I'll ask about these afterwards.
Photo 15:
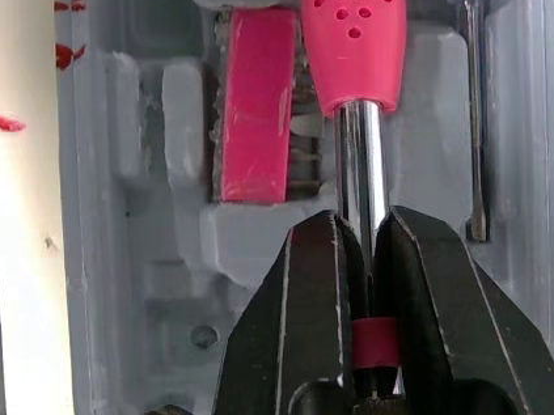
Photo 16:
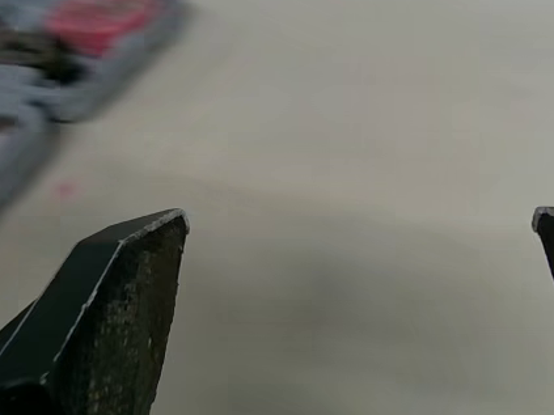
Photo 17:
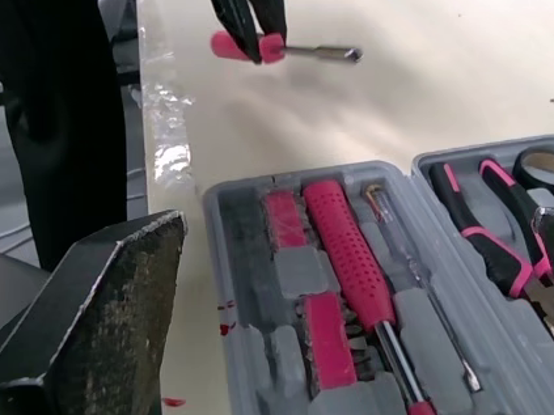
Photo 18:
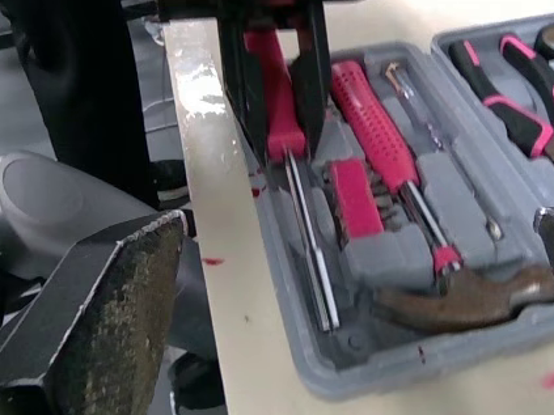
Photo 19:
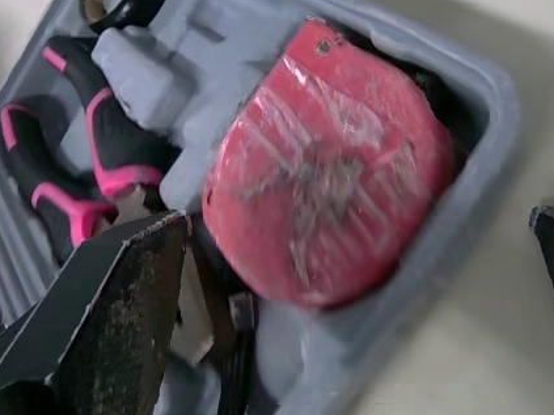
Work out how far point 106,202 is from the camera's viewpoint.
6.0 inches

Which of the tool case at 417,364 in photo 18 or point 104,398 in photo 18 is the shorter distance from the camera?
Point 104,398 in photo 18

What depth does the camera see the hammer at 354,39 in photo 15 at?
3.9 inches

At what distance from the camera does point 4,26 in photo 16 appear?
11.2 inches

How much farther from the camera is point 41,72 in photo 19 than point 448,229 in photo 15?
5.2 inches

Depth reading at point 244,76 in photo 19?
5.2 inches

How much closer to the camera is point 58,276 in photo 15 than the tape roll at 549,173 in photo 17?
6.2 inches

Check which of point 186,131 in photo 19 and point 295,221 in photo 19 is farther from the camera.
Point 186,131 in photo 19

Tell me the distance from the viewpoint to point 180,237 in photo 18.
4.0 inches

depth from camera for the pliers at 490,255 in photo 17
10.0 inches

